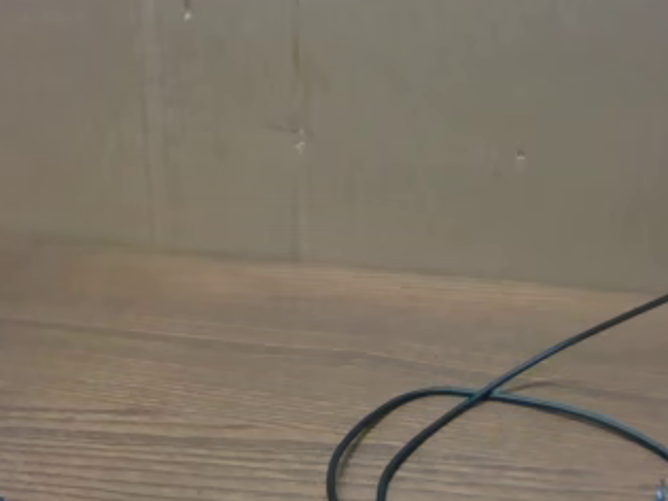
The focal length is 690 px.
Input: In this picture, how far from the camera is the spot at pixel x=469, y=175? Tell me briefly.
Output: Looks like 60.6 cm.
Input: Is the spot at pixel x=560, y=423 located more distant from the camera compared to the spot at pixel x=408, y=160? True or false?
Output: false
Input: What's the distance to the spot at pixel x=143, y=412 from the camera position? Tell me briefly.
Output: Roughly 43.7 cm from the viewpoint.
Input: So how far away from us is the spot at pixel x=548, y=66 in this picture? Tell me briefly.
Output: It's 56.4 cm away.
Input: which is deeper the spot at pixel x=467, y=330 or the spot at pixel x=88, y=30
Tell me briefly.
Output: The spot at pixel x=88, y=30 lies farther out.
